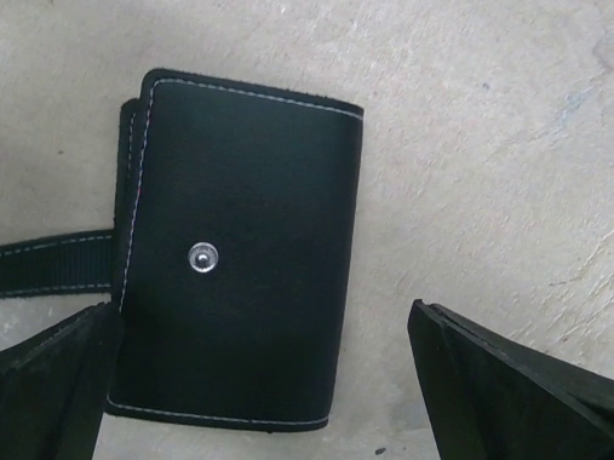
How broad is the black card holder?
7.2 cm
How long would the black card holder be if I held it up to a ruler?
10.3 cm
